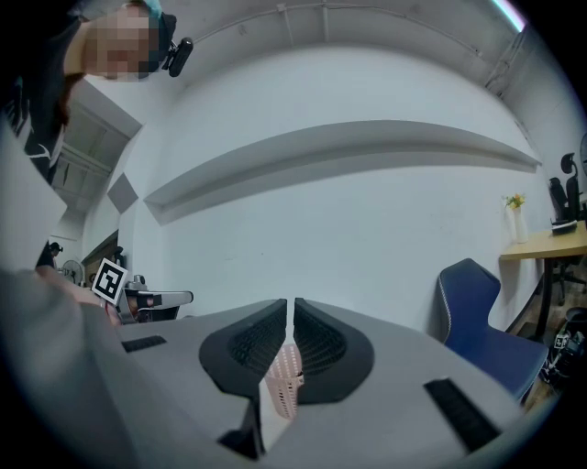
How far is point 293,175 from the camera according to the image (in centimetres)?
65.6

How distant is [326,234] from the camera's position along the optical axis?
577 mm

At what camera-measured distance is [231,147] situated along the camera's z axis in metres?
0.543

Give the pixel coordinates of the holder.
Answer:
[282, 385]

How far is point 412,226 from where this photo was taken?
520 millimetres

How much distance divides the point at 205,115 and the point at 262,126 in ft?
1.786

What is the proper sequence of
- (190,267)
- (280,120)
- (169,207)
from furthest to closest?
(169,207), (190,267), (280,120)

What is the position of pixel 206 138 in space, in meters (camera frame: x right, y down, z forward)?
(-0.476, -0.512, 0.597)

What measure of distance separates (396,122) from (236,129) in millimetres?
773

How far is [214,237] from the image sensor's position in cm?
66.6

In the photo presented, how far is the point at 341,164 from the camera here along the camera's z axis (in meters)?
0.627

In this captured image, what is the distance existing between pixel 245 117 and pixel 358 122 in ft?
1.812

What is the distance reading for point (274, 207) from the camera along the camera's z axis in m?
0.639

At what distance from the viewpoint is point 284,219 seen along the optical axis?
0.619 m

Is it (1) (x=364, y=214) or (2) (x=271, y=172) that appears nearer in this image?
(1) (x=364, y=214)

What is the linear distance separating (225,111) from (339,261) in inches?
41.47

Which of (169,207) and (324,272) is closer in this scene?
(324,272)

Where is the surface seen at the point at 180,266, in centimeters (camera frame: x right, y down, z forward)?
(-67.7, 20.1, 67.7)
